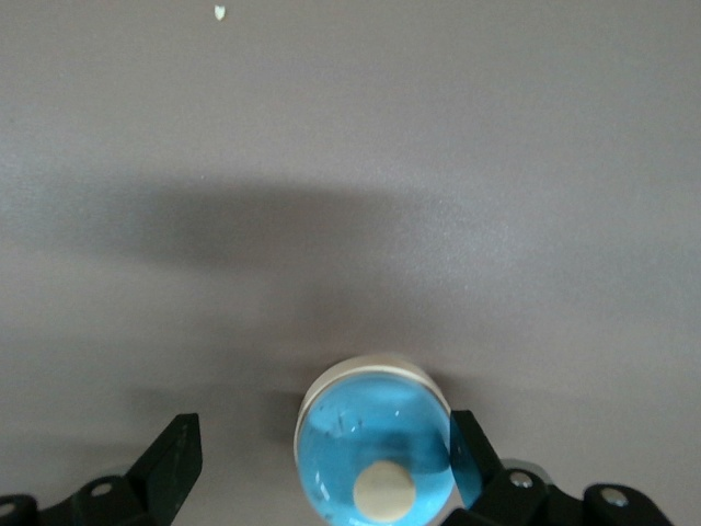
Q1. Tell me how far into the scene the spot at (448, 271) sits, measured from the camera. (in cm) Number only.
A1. 16.9

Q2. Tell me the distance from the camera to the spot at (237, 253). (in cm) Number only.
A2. 16.8

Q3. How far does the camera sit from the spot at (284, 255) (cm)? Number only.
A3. 16.8

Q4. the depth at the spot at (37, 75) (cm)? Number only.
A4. 16.1

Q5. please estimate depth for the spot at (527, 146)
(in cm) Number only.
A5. 16.5

